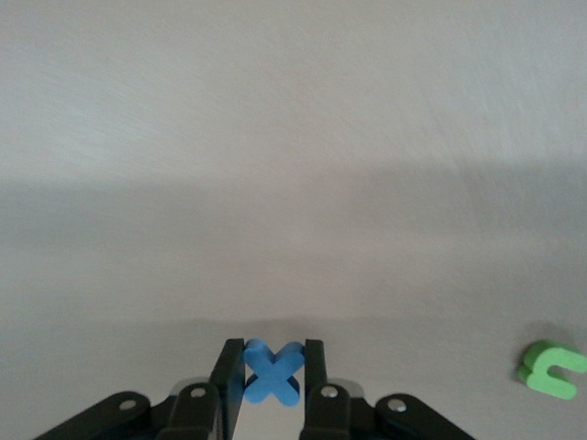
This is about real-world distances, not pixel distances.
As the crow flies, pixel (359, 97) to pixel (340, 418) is 12.7cm.
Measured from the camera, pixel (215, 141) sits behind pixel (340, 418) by 7.4cm.
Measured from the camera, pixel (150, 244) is 18.6cm away.
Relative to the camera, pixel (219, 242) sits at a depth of 18.4cm.
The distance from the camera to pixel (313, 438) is 8.9cm.
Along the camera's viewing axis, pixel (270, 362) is 15.1cm out.
